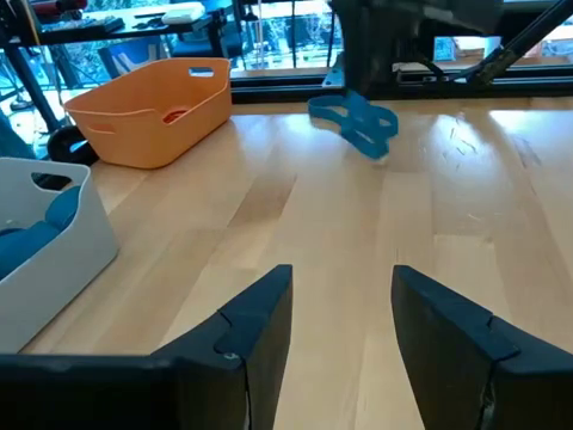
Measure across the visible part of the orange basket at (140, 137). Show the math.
Real size ≈ 20.5 cm
Opposite edges: (91, 144), (228, 82)
Size in the image = sqrt((228 - 91)^2 + (144 - 82)^2) = 150 px
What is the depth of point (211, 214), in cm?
38.3
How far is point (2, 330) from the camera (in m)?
0.257
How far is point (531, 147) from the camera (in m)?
0.417
